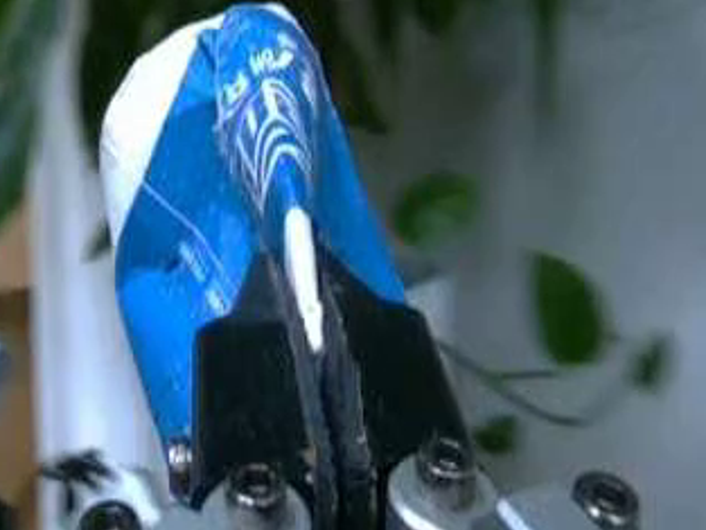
**Question:** How far away from the viewer does the spot at pixel (682, 508) sit?
[1] 975 mm [2] 1629 mm
**Answer:** 1

**Question:** dist the spot at pixel (682, 508) to the spot at pixel (598, 16)?
[1] 1043 mm [2] 471 mm [3] 701 mm [4] 316 mm
**Answer:** 2

**Question:** The spot at pixel (122, 425) and the spot at pixel (565, 93): distance?
[1] 733 mm [2] 477 mm
**Answer:** 1

